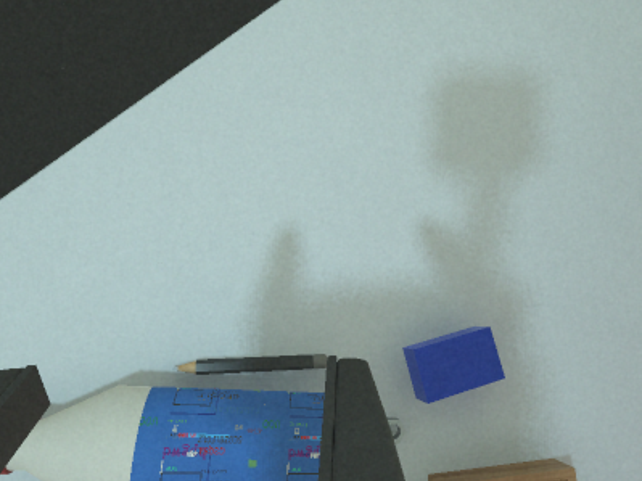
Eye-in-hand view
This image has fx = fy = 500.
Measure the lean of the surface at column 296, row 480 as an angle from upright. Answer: about 75 degrees
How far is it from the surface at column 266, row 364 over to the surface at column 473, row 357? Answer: about 150 mm
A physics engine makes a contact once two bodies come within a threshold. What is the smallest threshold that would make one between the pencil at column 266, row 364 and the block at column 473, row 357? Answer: about 60 mm
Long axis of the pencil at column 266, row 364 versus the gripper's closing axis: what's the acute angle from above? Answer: about 0 degrees
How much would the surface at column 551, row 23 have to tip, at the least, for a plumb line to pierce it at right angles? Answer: about 0 degrees
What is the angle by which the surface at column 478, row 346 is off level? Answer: about 0 degrees
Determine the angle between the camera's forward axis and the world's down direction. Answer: about 12 degrees
